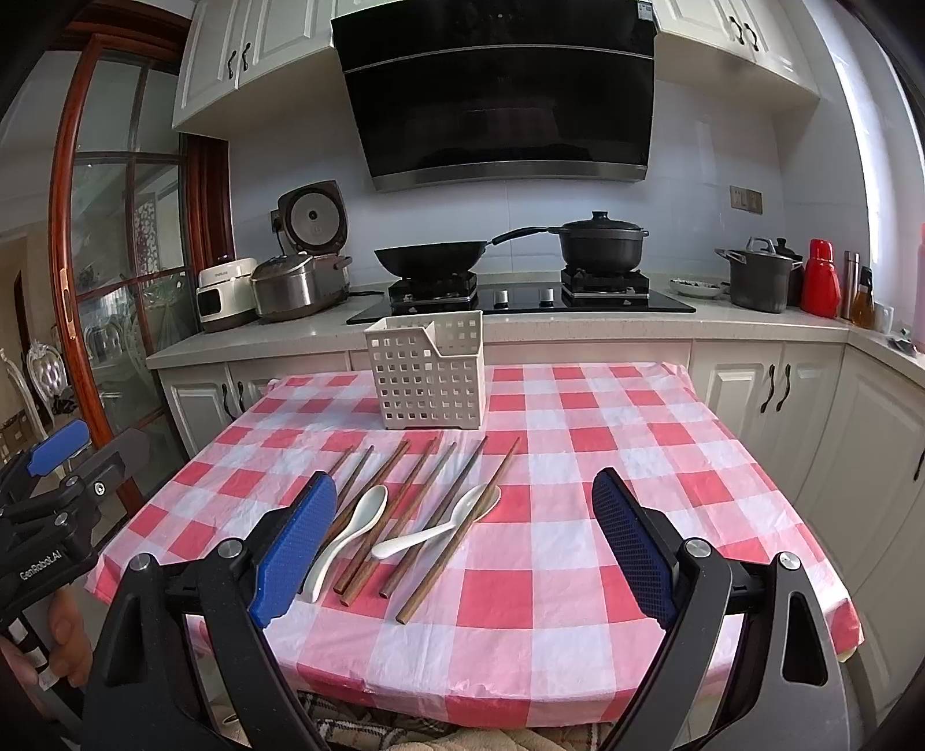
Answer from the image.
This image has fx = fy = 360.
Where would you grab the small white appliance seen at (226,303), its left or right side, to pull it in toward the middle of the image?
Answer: right
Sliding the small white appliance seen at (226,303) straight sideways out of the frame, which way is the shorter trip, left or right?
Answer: left
